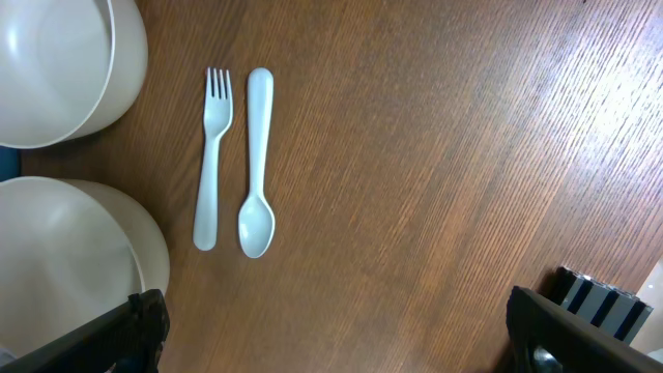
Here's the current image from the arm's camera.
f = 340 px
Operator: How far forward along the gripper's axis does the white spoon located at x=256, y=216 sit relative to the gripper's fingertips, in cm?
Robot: 18.5
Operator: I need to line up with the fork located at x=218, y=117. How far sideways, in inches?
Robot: left by 3.8
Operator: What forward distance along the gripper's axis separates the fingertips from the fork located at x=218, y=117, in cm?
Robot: 21.3
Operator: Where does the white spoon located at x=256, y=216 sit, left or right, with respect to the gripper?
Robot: left
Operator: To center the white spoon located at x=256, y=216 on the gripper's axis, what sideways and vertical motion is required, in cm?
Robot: left by 6.4, down by 7.6
